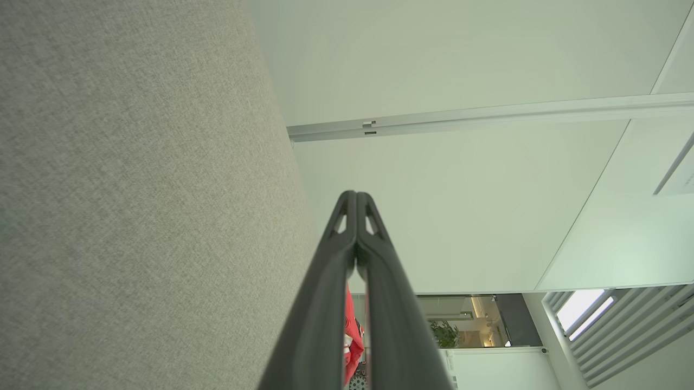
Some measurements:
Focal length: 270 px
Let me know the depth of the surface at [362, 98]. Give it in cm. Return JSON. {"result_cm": 69.5}
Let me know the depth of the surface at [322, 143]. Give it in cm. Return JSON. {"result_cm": 80.1}
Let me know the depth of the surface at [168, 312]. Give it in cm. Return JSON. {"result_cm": 17.3}
